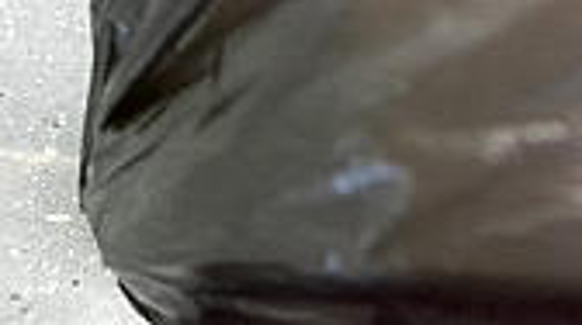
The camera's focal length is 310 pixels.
Query: Guess how far the spot at pixel (x=81, y=46) is from the lens. Measure in inches.
Result: 7.0
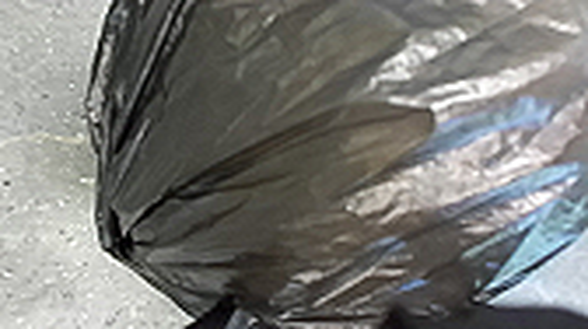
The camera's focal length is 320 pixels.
Query: Guess how far the spot at pixel (x=299, y=271) is from the lens. Measure in inches.
Result: 4.5
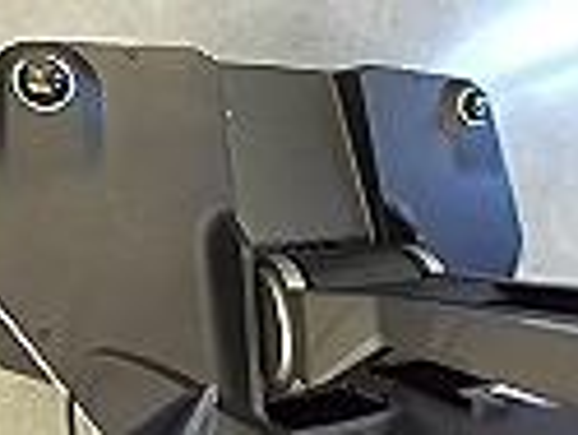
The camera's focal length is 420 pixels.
Query: Guess how far the spot at pixel (x=205, y=108) is from the lens. Measure in inches.
Result: 17.9
